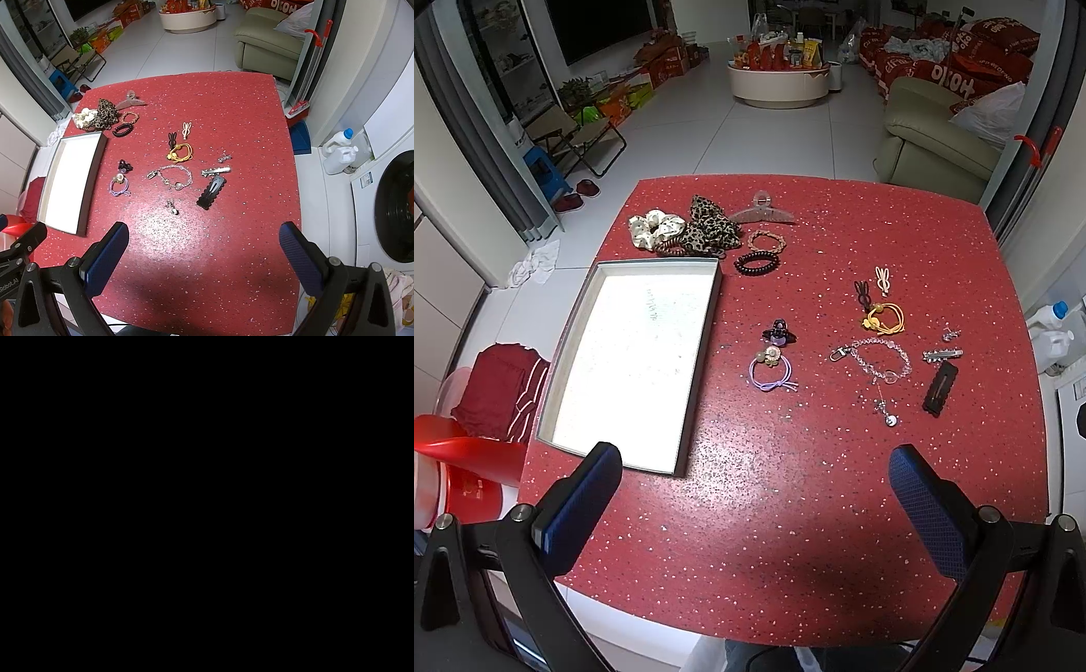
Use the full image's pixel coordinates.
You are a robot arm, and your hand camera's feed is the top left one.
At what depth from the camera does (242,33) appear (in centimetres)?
85.6

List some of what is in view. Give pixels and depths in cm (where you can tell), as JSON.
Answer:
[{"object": "shallow white-bottomed box", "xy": [98, 161], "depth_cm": 42.5}, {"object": "purple hair tie", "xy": [119, 184]}, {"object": "small pendant", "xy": [174, 208], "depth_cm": 36.5}, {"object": "yellow hair tie", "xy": [181, 152]}, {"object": "red speckled table", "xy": [208, 250], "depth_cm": 33.0}, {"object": "black snap clip", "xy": [211, 193], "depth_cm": 37.6}]

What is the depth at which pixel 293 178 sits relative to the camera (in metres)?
0.381

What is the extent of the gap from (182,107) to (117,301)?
1.782ft

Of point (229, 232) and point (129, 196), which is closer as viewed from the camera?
point (229, 232)

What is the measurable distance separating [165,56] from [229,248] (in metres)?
1.938

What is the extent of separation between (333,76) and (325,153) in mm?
501

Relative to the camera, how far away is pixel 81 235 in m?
0.335

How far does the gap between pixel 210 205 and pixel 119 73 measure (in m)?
1.884

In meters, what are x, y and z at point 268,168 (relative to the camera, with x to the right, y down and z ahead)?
(0.145, -0.001, 0.398)

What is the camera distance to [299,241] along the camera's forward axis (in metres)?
0.082

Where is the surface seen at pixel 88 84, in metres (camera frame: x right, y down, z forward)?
(-1.350, -0.970, 1.552)

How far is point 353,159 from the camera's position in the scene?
0.776 meters

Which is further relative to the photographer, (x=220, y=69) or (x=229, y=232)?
(x=220, y=69)

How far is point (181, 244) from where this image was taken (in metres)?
0.338

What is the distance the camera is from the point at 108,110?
47.3 centimetres

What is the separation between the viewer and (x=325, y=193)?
35.91 inches

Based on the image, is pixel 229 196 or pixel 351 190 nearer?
pixel 229 196
